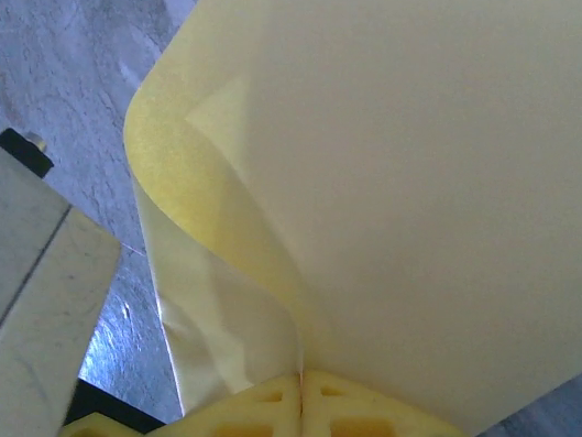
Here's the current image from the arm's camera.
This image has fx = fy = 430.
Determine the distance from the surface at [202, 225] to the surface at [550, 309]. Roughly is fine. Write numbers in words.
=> Seventy-three millimetres
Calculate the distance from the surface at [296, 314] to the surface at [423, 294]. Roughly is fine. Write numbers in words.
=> Twenty-eight millimetres
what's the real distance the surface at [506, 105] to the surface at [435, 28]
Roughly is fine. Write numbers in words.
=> Seventeen millimetres
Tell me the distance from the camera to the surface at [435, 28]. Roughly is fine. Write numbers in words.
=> Sixty-nine millimetres
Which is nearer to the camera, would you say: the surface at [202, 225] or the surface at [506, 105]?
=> The surface at [506, 105]
